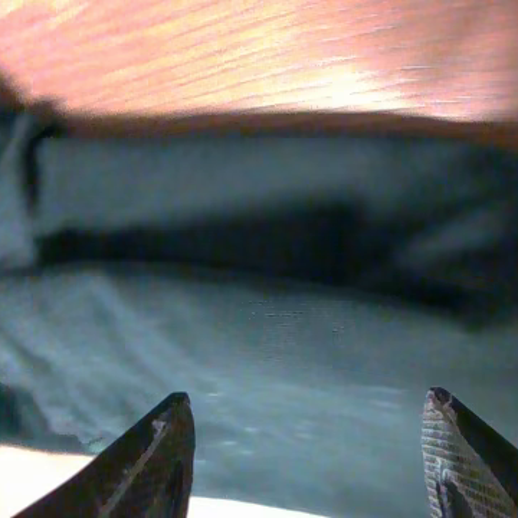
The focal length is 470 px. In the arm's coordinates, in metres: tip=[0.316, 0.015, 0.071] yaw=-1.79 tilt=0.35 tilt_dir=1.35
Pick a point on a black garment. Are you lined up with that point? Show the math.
Black garment: pixel (301, 278)
Where the gripper would land: (373, 287)
Gap right in the picture ≈ -0.025 m
Gap up in the picture ≈ -0.002 m
Picture right, in the arm's axes = (cos(yaw), sin(yaw)) = (cos(-1.79), sin(-1.79)) = (-0.217, -0.976)
Picture up, in the arm's axes = (-sin(yaw), cos(yaw)) = (0.976, -0.217)
Move = gap right · picture right + gap up · picture up = -0.025 · (-0.217, -0.976) + (-0.002) · (0.976, -0.217) = (0.003, 0.025) m
New position = tip + move = (0.316, 0.015) + (0.003, 0.025) = (0.319, 0.040) m
Distance to move = √(0.003² + 0.025²) = 0.025 m
Lined up (within 0.02 m)? 0.025 ≥ 0.02, so no
